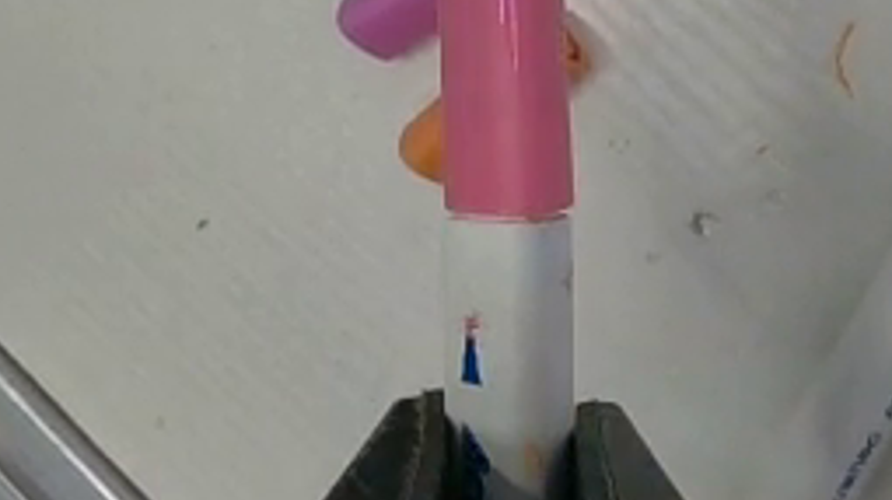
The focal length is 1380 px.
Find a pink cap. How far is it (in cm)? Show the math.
Position in the image: (508, 127)
Edge pixels: (443, 57), (565, 52)
Apparent size = sqrt((565 - 443)**2 + (57 - 52)**2) = 122 px
True size ~ 1.1 cm
Depth = focal length * true size / apparent size = 1380 * 1.1 / 122 = 12.4 cm
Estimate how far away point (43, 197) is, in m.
0.263
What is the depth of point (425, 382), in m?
0.230
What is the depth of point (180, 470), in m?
0.258
